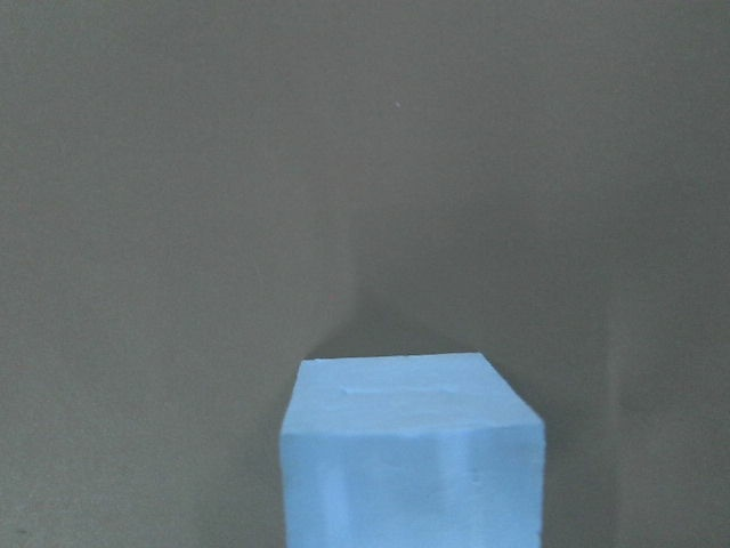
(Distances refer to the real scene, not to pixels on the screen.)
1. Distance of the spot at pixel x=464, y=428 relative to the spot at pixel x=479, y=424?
Around 4 mm.
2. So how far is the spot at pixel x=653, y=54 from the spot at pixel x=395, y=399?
Straight line: 145 mm.
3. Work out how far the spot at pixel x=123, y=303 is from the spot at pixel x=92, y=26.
roughly 91 mm
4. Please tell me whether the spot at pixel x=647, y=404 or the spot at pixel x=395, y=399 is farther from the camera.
My answer is the spot at pixel x=647, y=404.
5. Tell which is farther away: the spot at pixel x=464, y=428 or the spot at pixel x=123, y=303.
The spot at pixel x=123, y=303 is further.
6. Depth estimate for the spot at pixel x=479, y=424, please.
I'd estimate 124 mm.
